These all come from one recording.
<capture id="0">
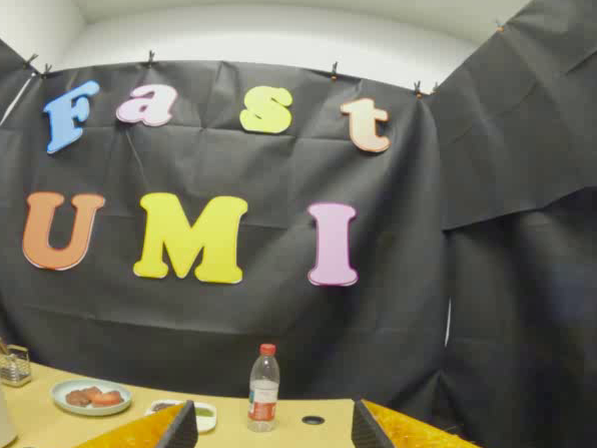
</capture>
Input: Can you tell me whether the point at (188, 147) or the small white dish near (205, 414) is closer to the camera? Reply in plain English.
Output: It's the small white dish near (205, 414).
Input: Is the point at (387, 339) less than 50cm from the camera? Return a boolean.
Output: false
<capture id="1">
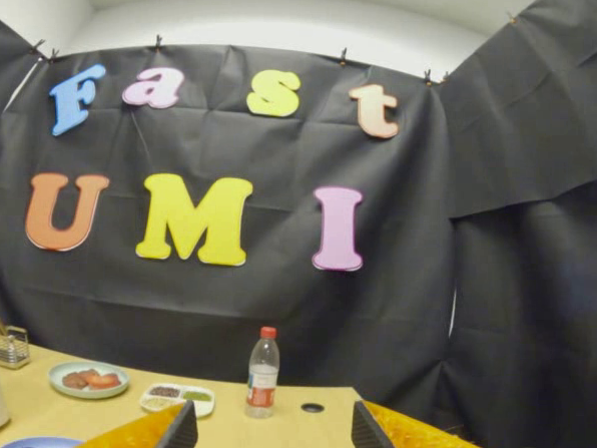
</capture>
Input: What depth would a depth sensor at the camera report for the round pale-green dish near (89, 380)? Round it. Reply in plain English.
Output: It's 55cm away.
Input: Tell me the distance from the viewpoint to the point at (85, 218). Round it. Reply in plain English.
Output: 92cm from the camera.
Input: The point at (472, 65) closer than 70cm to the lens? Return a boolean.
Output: false
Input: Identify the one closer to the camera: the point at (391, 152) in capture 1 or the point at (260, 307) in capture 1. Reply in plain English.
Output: The point at (260, 307) in capture 1, it seems.
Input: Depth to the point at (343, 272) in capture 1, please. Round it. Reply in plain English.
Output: Close to 102cm.
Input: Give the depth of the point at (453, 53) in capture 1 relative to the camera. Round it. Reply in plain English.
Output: I'd estimate 122cm.
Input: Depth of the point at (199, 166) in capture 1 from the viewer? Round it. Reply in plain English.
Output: I'd estimate 103cm.
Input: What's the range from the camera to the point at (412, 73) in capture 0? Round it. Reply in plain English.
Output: 128cm or so.
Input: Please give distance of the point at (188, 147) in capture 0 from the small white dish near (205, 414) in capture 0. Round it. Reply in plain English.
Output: approx 96cm
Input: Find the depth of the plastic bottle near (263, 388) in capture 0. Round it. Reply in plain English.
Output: Depth: 58cm.
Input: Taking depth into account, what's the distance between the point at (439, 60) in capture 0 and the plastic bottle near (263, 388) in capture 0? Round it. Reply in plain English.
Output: About 170cm apart.
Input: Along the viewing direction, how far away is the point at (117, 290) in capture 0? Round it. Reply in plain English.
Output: Roughly 90cm from the viewpoint.
